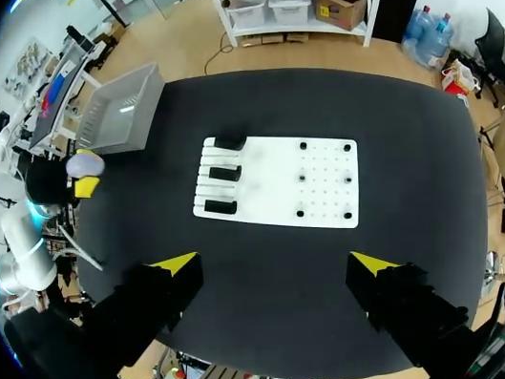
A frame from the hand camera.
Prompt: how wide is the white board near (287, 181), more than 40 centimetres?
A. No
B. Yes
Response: A

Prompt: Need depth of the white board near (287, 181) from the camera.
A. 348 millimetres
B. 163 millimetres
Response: A

